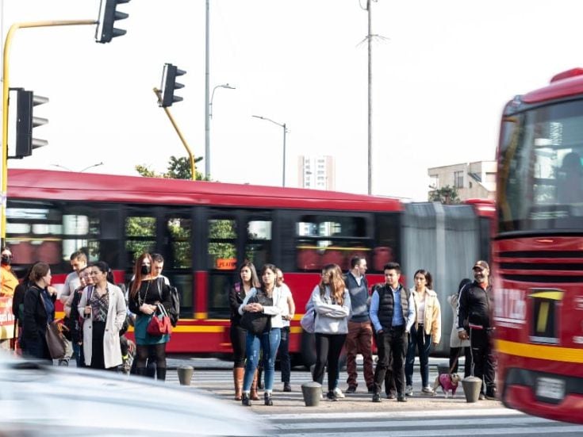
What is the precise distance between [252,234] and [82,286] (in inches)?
291

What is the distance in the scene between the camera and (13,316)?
12.8 metres

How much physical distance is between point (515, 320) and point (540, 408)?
30.1 inches

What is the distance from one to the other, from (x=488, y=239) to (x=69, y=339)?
10769mm

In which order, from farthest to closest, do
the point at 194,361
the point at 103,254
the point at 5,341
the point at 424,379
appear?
the point at 194,361, the point at 103,254, the point at 424,379, the point at 5,341

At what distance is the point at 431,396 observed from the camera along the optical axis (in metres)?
15.1

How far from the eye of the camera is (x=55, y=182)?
18.2 m

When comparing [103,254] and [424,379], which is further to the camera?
[103,254]

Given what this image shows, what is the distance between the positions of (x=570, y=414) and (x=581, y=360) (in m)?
0.42

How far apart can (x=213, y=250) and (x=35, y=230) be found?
10.0 ft

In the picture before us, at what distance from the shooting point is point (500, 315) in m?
9.49

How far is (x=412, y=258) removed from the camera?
67.8 ft

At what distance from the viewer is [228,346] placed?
62.4ft

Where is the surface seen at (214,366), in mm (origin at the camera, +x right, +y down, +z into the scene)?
(-1445, 2785, 21221)

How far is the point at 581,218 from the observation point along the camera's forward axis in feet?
28.5

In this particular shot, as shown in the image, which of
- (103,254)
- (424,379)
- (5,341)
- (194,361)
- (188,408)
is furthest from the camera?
(194,361)

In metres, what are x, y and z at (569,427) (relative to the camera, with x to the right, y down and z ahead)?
(2.90, 2.18, 11.91)

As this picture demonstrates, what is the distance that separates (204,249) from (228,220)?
675mm

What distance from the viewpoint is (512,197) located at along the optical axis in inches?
374

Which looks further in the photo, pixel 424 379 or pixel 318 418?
pixel 424 379

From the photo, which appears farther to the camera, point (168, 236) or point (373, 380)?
point (168, 236)

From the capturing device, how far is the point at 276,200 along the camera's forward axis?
773 inches

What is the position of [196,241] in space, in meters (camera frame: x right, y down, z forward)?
(-1.60, 0.39, 19.04)
